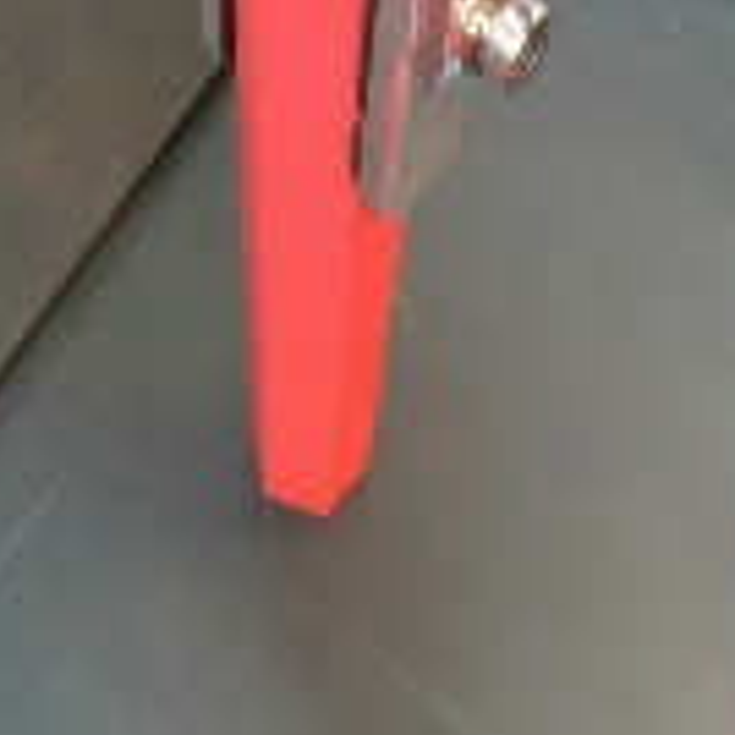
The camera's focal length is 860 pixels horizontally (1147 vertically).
The range from the camera to the spot at (677, 567) is 9 inches.
The spot at (551, 101) is at a depth of 12 inches.
Of the spot at (562, 222) and the spot at (485, 710), the more remote from the camera is the spot at (562, 222).
The spot at (447, 222) is at a depth of 11 inches.
The camera is separated from the spot at (496, 436) by 10 inches.
Measured from the camera, the spot at (617, 216) is 11 inches away.
The spot at (485, 710) lies at a distance from the spot at (447, 222) of about 4 inches.
